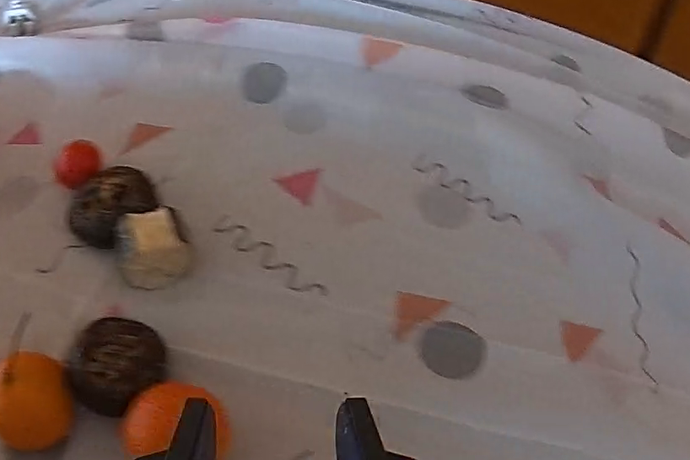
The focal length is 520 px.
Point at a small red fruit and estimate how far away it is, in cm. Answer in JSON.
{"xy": [78, 162], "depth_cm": 26.3}
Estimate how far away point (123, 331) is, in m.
0.208
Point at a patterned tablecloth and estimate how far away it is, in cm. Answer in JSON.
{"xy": [540, 276], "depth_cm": 24.0}
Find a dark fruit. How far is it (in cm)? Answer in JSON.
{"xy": [108, 205], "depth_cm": 24.2}
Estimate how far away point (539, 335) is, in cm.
22.2
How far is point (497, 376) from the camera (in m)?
0.212
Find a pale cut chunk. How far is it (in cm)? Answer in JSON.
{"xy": [155, 246], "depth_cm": 22.2}
